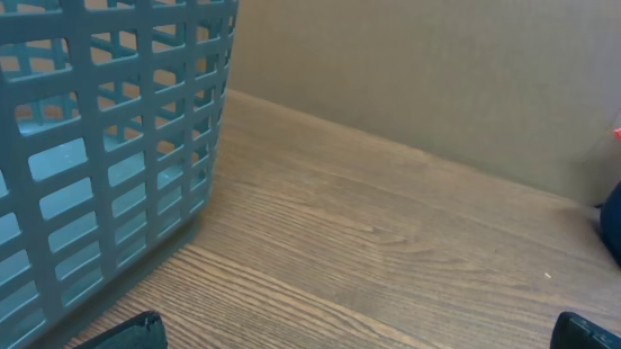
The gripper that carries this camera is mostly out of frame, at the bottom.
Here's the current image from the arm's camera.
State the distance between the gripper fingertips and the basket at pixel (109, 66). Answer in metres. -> 0.170m
